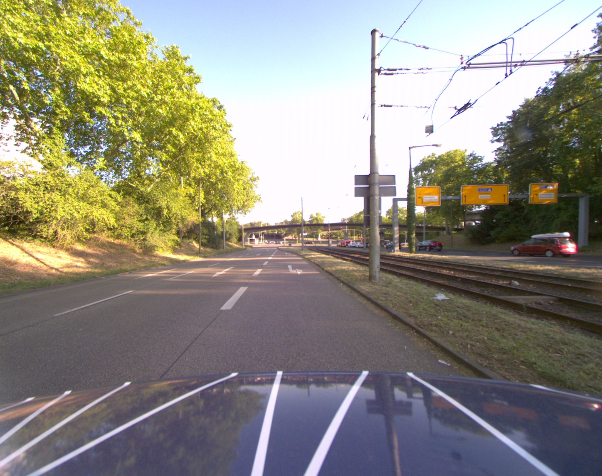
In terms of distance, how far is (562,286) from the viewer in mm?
9680

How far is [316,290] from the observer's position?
852 centimetres

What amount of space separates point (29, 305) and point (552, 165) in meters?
47.3

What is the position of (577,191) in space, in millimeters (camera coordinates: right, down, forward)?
(32582, -5410, 33293)

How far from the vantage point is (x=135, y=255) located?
807 inches

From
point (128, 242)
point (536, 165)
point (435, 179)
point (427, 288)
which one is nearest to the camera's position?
point (427, 288)

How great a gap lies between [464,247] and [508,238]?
6.97 meters

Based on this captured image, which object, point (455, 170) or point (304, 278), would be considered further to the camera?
point (455, 170)

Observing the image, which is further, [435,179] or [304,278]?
[435,179]

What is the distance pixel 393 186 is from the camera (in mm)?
8728

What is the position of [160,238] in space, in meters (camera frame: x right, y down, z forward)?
(-14.14, 0.02, 24.19)

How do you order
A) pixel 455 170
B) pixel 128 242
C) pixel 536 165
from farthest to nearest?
pixel 455 170, pixel 536 165, pixel 128 242

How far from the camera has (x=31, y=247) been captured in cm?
1333

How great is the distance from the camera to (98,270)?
13.8m

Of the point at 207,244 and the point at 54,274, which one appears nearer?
the point at 54,274

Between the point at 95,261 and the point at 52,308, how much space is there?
35.3ft

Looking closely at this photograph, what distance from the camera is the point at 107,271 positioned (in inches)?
547

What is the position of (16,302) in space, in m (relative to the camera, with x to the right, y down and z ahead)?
(-9.14, 2.07, 7.28)

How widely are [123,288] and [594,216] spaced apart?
142ft

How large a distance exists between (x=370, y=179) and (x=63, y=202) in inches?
631

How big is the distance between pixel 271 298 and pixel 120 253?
59.4ft

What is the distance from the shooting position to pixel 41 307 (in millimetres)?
6591

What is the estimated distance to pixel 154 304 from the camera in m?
6.84
